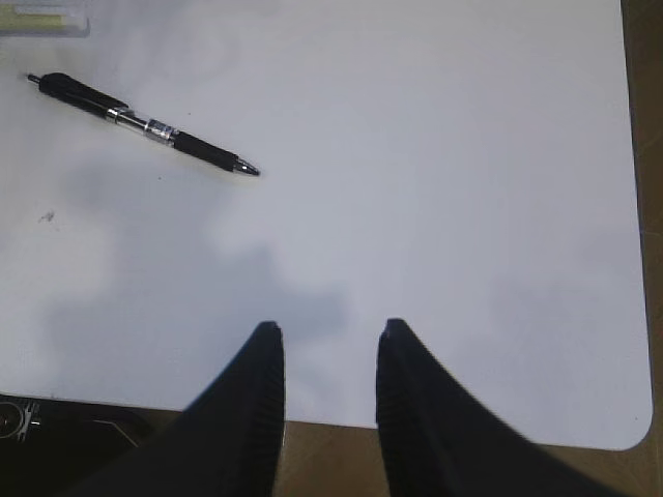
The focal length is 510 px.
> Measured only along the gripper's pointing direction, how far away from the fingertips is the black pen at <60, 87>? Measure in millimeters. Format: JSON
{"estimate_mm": 215}
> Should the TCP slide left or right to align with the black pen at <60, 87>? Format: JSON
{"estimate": "left"}
